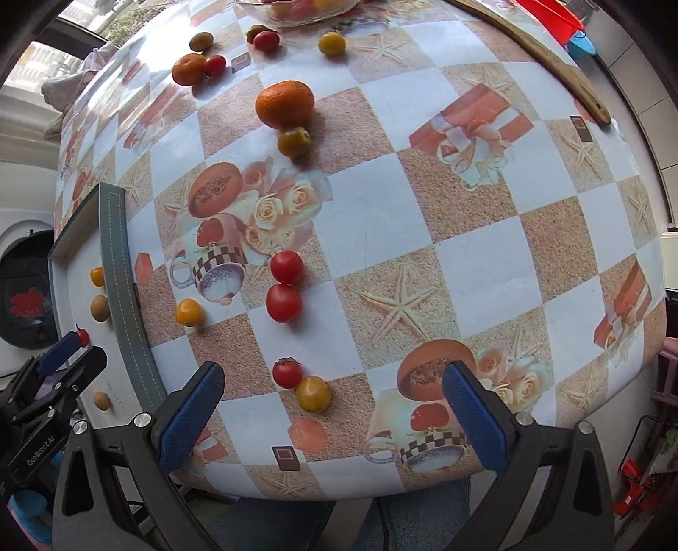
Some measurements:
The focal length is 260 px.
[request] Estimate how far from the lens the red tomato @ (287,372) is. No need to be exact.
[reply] 156 mm.
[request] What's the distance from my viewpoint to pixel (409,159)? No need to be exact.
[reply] 145 mm.
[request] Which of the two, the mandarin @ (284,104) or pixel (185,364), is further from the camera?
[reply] Pixel (185,364).
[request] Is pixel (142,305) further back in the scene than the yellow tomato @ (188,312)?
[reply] Yep.
